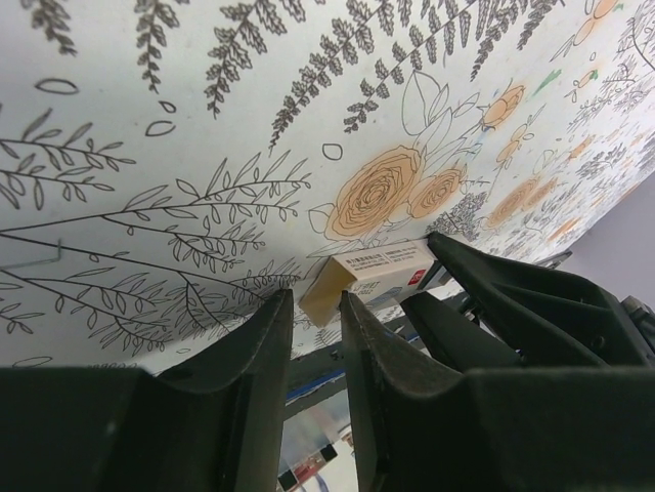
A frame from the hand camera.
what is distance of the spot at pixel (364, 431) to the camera 7.1 cm
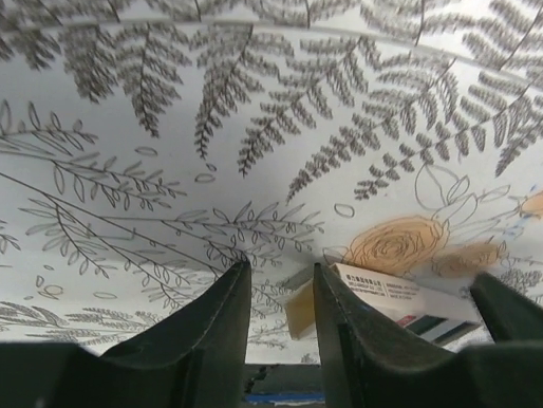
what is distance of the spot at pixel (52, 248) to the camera 12.5 cm
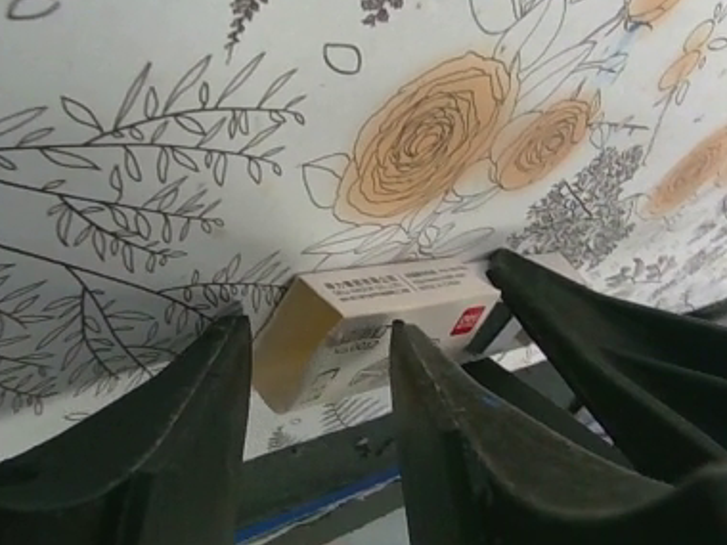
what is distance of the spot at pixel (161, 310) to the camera 13.1 cm
